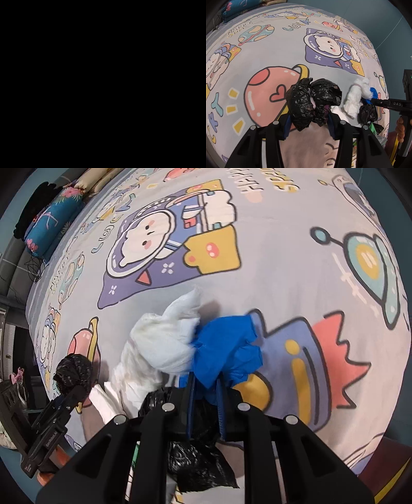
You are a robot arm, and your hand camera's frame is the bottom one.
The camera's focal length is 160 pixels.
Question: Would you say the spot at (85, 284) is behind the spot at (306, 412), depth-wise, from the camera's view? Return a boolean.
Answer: true

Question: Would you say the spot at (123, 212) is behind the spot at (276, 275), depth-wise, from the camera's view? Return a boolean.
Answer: true

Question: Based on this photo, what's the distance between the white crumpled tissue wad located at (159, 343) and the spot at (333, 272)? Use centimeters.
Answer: around 19.6 centimeters

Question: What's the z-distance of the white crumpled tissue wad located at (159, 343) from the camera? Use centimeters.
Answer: around 13.5 centimeters

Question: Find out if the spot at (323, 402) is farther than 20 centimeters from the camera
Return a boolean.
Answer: false

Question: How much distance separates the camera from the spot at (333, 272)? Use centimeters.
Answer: around 12.0 centimeters

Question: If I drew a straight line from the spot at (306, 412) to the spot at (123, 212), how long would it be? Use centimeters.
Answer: around 54.7 centimeters

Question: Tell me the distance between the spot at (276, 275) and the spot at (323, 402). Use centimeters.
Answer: around 13.4 centimeters

